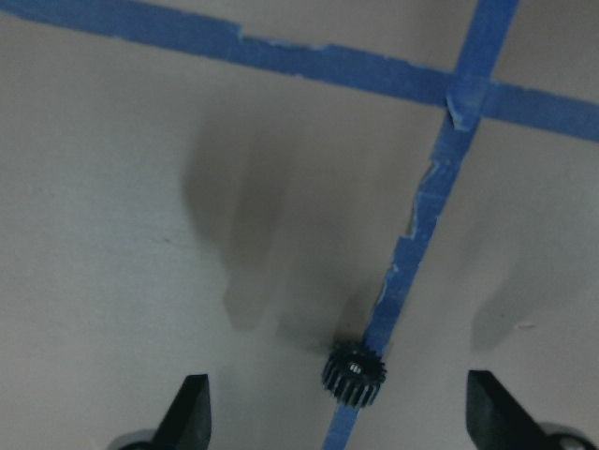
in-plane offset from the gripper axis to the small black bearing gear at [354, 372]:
6 mm right, then 7 mm up
